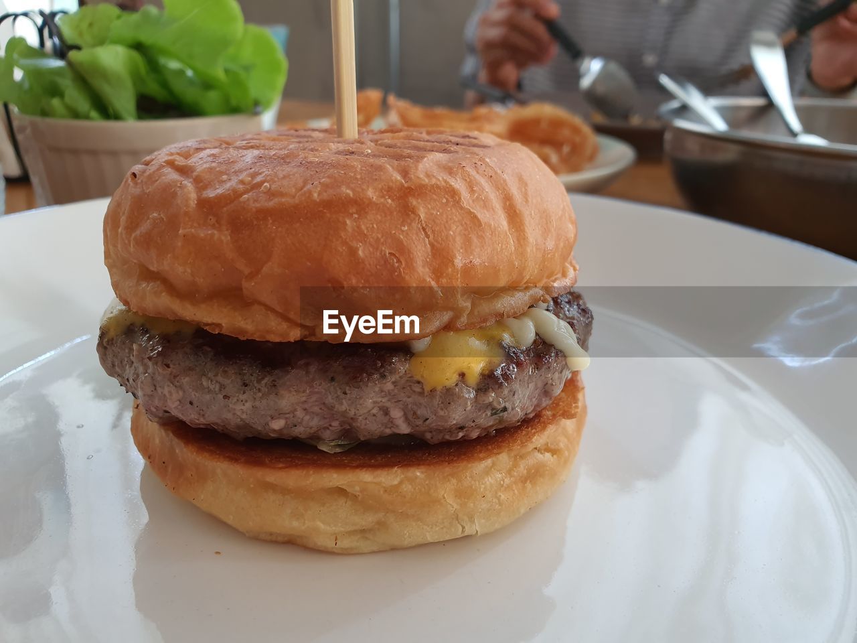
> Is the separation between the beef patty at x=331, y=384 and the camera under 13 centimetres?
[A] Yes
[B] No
B
